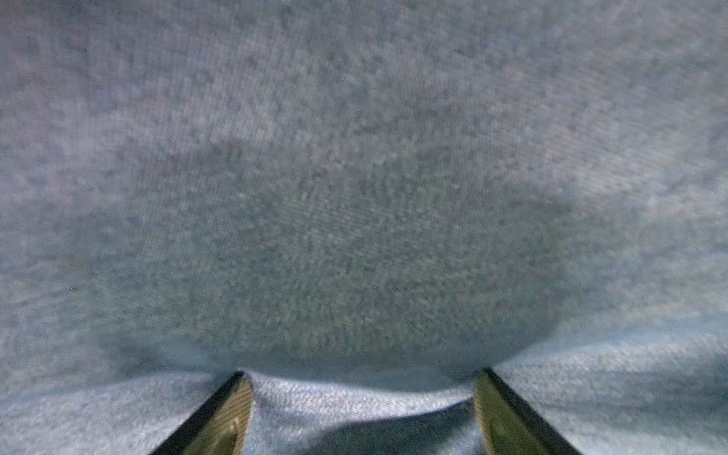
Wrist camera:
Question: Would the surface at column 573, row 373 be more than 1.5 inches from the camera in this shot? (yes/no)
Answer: yes

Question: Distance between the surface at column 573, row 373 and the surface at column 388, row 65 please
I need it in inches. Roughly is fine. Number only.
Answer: 4

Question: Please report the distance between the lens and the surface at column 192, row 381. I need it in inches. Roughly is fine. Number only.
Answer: 4

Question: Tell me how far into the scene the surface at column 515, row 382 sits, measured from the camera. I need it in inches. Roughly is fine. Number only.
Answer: 4

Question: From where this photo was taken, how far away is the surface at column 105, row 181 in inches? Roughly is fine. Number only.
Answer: 3

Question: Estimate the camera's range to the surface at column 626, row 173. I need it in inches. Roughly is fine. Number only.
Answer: 3

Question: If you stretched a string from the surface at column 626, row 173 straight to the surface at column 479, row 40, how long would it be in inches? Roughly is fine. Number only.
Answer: 2

